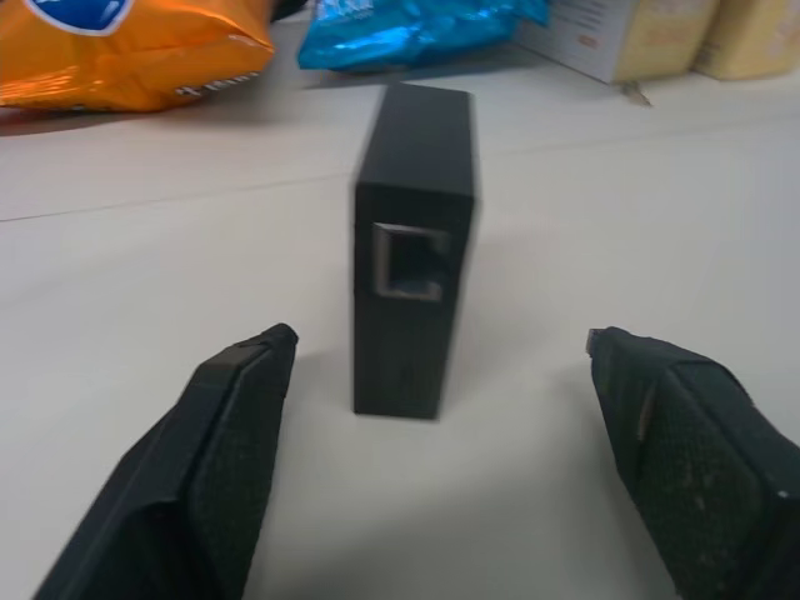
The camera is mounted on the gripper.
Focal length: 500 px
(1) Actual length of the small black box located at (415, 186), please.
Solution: ~0.070 m
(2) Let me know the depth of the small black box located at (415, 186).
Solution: ~0.073 m
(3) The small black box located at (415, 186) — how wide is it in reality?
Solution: ~0.018 m
